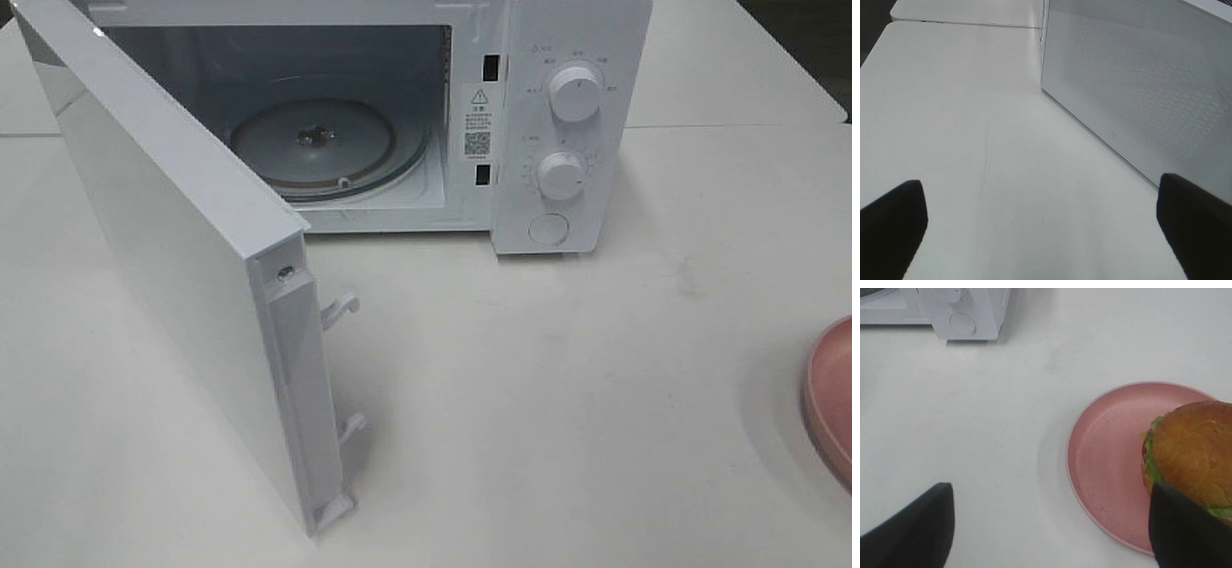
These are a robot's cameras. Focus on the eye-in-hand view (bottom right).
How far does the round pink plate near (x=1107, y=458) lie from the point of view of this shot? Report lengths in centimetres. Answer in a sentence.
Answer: From the viewpoint of this photo, the round pink plate near (x=1107, y=458) is 39.3 cm away.
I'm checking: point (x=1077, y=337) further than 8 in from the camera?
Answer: yes
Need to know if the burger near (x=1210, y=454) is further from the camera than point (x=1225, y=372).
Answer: no
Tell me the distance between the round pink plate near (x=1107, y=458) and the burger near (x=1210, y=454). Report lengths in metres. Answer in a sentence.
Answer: The Euclidean distance from the round pink plate near (x=1107, y=458) to the burger near (x=1210, y=454) measures 0.127 m.
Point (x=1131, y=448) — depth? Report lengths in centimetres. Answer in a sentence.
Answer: Along the camera's viewing axis, point (x=1131, y=448) is 39.8 cm out.
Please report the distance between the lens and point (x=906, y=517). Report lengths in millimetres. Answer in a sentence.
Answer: From the lens, point (x=906, y=517) is about 93 mm away.
